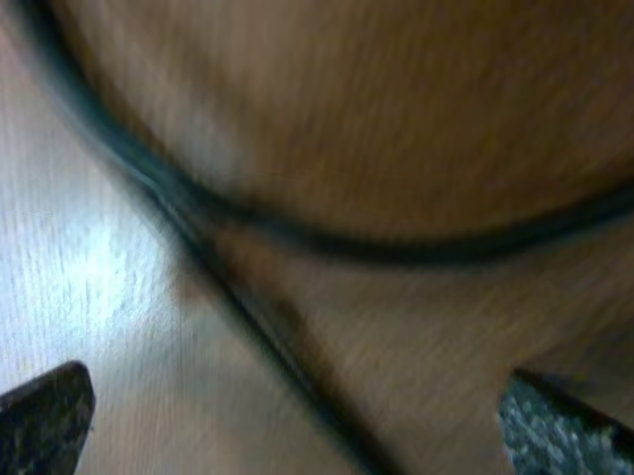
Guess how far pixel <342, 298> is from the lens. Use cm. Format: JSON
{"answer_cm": 9.4}
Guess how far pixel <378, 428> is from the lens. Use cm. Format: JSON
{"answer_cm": 11.3}
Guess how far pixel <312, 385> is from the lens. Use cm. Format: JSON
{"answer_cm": 10.9}
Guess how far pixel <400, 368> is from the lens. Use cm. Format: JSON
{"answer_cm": 10.1}
